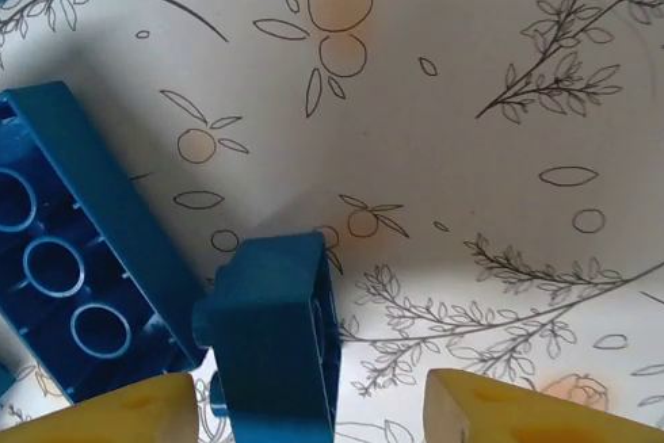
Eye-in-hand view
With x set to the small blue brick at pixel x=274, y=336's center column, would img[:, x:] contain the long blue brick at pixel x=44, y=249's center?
no

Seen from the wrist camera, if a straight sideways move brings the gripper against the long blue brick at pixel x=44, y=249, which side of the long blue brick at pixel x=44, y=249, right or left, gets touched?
right

